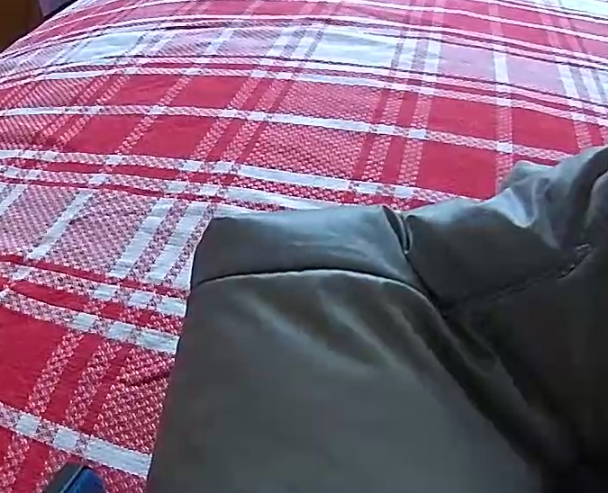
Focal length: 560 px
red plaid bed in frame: YES
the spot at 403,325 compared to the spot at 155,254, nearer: The spot at 403,325
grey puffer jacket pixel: 506,407
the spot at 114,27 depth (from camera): 37.1 cm
